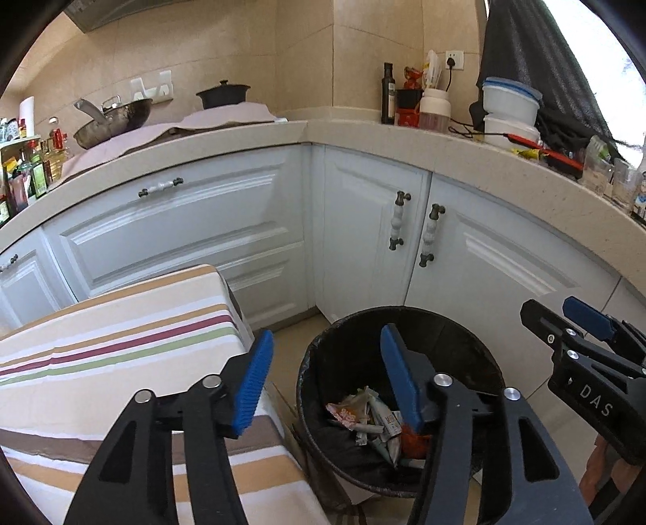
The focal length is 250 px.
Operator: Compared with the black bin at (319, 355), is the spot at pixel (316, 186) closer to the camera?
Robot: no
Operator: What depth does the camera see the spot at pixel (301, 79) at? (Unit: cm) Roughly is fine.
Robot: 73 cm
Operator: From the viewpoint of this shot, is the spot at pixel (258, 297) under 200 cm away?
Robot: yes
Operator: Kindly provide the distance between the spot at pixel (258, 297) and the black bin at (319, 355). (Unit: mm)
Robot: 557 mm
